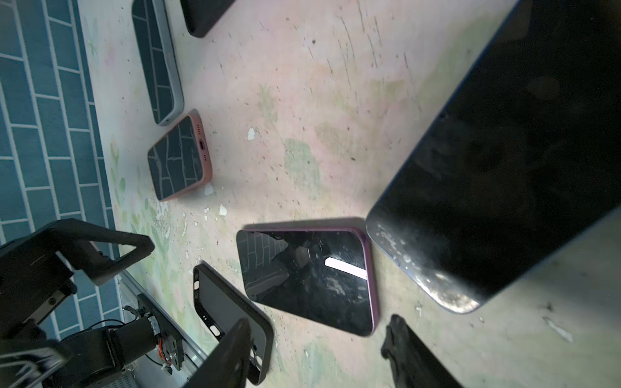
Query: How would the fingertips need to move, in centimetres along the camera axes x right, y down, z forward, to reach the phone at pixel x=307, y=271? Give x, y, z.
Result: (-0.5, 0.1, 8.1)
